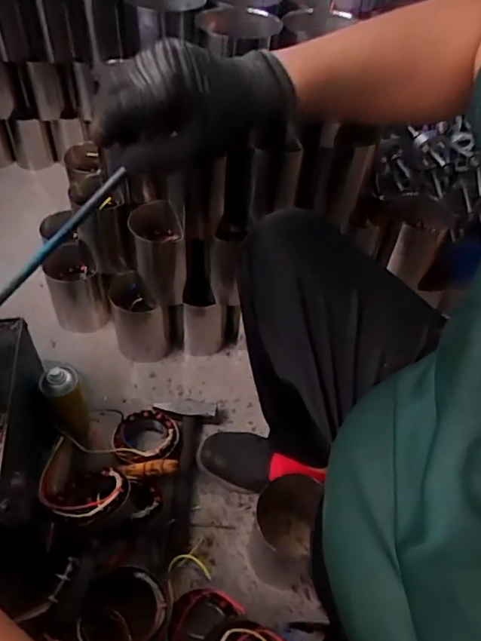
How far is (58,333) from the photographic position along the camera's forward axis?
111.2 cm

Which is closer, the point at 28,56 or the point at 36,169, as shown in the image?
the point at 28,56

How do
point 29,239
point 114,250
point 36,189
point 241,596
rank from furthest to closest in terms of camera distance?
point 36,189
point 29,239
point 114,250
point 241,596

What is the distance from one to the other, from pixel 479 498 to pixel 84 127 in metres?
1.497

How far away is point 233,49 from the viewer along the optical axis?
2.195ft

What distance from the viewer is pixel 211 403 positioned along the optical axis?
1023 mm

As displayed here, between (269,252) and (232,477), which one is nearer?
(269,252)

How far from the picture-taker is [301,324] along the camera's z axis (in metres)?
0.599

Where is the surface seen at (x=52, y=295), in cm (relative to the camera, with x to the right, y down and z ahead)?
(-39.2, -5.1, 105.4)

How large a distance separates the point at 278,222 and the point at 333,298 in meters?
0.116

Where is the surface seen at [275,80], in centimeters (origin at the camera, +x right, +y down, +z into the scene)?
(2.9, -20.1, 42.3)

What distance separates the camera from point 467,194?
107.9cm

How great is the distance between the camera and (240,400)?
102.7 cm

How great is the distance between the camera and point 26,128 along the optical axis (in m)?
1.482

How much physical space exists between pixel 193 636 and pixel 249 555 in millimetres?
145

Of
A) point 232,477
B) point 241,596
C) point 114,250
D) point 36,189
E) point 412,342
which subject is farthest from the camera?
point 36,189

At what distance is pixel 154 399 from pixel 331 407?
0.499m

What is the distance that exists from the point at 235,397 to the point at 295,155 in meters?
0.486

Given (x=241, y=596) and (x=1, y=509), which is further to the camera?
(x=241, y=596)

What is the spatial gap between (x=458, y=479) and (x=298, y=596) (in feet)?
1.938

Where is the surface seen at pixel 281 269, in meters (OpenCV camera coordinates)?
(0.047, -0.058, 0.579)

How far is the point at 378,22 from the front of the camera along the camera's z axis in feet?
1.469

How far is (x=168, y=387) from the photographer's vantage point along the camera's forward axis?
104.7 centimetres
